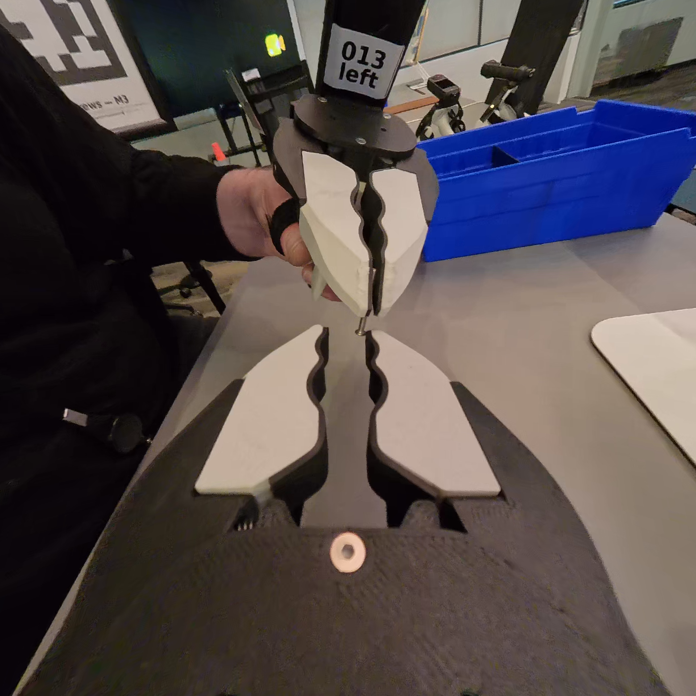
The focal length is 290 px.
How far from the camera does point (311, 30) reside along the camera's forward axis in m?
3.592

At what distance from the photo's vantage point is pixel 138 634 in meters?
0.041

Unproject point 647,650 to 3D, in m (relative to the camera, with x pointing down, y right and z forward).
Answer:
(0.130, 0.129, 0.125)

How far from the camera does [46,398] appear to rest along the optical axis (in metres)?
0.196

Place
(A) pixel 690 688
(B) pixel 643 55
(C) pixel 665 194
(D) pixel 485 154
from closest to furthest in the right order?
(A) pixel 690 688 < (C) pixel 665 194 < (D) pixel 485 154 < (B) pixel 643 55

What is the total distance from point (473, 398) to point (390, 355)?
0.032m

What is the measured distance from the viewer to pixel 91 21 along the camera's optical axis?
0.506 metres

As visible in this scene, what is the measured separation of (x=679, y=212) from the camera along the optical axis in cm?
38.1

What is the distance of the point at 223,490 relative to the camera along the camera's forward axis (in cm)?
6.4

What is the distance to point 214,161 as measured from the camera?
11.191 feet

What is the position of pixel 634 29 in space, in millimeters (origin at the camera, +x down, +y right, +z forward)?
(-3713, 3349, 3408)

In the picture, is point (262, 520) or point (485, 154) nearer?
point (262, 520)

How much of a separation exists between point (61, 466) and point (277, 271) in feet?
1.141

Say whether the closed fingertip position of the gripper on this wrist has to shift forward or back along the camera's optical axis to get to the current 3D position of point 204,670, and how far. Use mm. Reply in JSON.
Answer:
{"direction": "back", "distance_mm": 106}

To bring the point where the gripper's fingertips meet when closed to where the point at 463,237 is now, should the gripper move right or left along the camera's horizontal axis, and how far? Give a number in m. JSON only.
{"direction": "right", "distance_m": 0.143}

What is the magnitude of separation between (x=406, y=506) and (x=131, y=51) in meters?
0.881

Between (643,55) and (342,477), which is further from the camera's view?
(643,55)

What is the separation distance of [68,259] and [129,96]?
1.895ft

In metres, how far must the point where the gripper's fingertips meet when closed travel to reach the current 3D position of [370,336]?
0.027

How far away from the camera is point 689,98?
2.886m

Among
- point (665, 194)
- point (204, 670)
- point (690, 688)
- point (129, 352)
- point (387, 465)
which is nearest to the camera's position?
point (204, 670)

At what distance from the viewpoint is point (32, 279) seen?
0.208 m

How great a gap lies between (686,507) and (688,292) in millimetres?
213

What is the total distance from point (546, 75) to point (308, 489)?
1342 millimetres

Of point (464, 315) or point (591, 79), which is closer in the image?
point (464, 315)

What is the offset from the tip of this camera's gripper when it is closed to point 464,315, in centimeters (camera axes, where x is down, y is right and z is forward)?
(-2.6, 12.0, 15.8)

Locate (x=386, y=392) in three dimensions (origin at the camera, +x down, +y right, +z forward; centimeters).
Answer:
(1.4, 1.2, 9.0)
